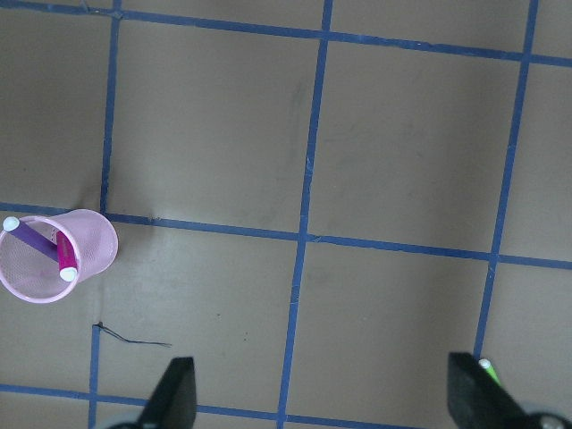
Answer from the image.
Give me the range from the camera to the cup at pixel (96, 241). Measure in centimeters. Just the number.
46.0
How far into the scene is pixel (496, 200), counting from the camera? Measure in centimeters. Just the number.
50.6
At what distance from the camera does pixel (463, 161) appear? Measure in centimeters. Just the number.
50.1
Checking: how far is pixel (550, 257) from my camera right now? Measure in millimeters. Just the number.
514
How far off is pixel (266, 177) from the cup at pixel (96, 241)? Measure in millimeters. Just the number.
205
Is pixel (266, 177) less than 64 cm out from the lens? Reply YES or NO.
YES
